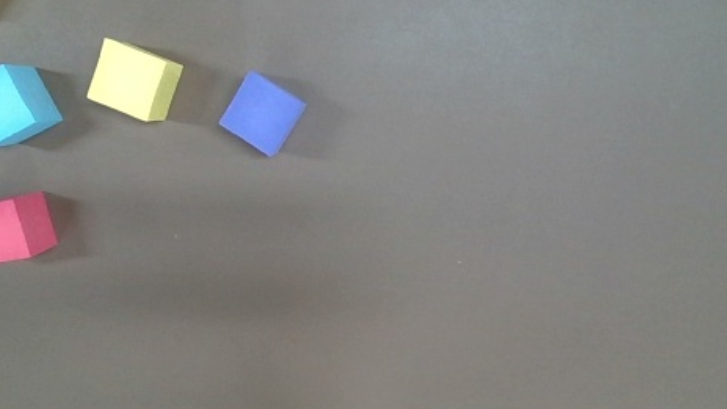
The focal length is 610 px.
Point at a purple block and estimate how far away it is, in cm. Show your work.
Position in the image: (262, 112)
Edge pixels: (234, 96), (290, 132)
Apparent span = sqrt((290 - 234)^2 + (132 - 96)^2) = 67 px
True span ≈ 6.2 cm
Distance from the camera = focal length * true span / apparent span = 610 * 6.2 / 67 = 56.4 cm
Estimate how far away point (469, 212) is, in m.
0.651
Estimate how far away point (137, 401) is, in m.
0.708
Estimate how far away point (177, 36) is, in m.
0.619
